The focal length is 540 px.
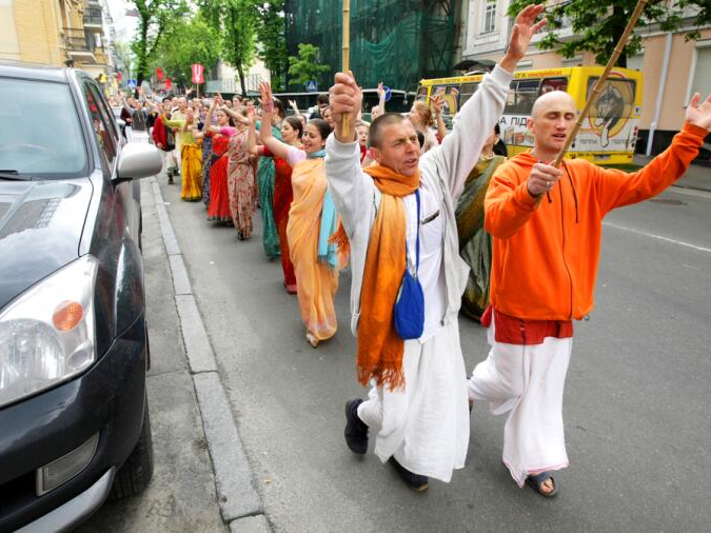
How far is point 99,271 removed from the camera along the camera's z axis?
6.32 ft

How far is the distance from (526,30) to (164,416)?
8.59 ft

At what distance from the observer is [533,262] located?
226cm

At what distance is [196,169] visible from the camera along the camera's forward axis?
10.1 meters

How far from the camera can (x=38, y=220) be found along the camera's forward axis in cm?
203

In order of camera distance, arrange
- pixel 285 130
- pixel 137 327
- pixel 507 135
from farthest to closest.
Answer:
1. pixel 507 135
2. pixel 285 130
3. pixel 137 327

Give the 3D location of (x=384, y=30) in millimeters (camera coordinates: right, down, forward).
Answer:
(1667, -13373, 30664)

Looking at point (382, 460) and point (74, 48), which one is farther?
point (74, 48)

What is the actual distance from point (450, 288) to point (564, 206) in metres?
0.57

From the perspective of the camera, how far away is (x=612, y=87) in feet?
46.5

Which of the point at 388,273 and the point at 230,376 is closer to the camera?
the point at 388,273

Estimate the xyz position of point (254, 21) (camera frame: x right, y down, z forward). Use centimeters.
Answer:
(-733, -1776, 3927)

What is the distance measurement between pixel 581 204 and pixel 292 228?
2.51 meters

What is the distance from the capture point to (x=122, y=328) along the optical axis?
6.38 ft

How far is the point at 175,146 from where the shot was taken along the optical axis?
12.6m

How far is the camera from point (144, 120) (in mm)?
18536

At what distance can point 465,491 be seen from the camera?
8.28 feet

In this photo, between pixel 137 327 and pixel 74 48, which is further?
pixel 74 48

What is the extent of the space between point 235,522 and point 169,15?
40.5 m

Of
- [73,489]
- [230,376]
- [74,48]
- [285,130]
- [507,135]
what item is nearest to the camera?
[73,489]

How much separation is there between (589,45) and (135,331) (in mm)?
15431

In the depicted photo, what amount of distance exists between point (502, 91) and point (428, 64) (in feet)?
97.8

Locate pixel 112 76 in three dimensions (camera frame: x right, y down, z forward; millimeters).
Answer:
(-28353, -22164, 63020)
